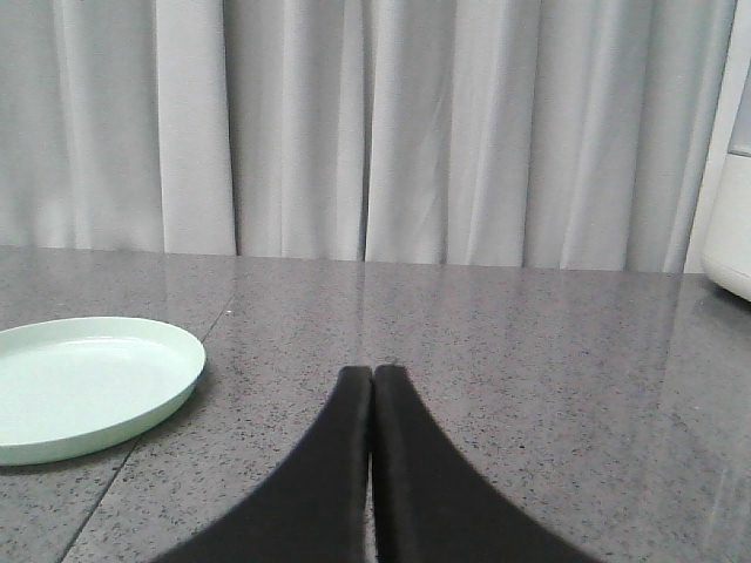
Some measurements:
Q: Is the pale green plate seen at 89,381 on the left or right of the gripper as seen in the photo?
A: Left for the pale green plate seen at 89,381.
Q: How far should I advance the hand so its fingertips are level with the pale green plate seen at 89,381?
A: 25.4 cm from the fingertips.
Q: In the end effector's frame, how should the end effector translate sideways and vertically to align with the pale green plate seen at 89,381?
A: Go 19.8 cm left and 16.0 cm down.
